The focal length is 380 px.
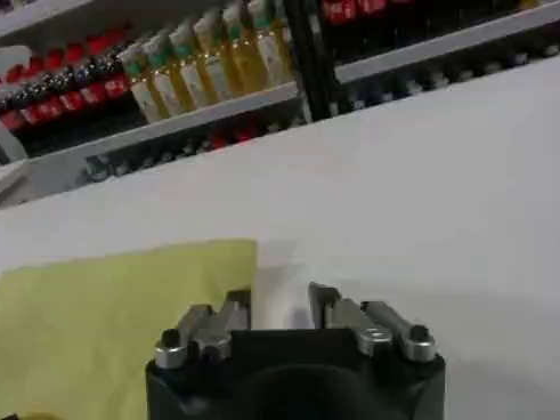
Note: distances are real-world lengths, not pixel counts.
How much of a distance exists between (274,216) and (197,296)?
108 mm

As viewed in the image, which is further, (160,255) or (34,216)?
(34,216)

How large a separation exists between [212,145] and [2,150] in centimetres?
129.2

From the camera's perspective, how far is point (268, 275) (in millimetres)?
280

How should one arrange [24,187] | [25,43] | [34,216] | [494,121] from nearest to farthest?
[494,121] < [34,216] < [24,187] < [25,43]

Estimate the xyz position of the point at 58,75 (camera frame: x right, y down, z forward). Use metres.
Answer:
(-0.601, -0.363, 1.014)

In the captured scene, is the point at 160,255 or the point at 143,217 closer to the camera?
the point at 160,255

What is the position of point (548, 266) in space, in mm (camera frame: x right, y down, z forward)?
(153, 32, 216)

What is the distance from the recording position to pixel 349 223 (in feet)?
0.998

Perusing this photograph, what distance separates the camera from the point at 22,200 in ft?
2.847

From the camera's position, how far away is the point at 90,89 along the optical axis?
3.339 feet

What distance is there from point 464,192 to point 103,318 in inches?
11.53

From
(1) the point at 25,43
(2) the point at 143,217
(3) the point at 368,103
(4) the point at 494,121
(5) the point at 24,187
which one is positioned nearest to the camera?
(4) the point at 494,121

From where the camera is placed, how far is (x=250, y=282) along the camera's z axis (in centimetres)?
27.3

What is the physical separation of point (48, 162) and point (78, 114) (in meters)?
0.168

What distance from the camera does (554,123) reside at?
1.106 feet

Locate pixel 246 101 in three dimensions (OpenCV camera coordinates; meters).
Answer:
(-0.085, -0.278, 0.972)

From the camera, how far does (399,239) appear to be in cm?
27.2

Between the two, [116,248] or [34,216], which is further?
[34,216]

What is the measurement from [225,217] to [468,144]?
9.37 inches

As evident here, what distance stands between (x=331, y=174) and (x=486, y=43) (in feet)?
3.180

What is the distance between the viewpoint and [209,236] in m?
0.349

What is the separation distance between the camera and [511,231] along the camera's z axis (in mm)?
246
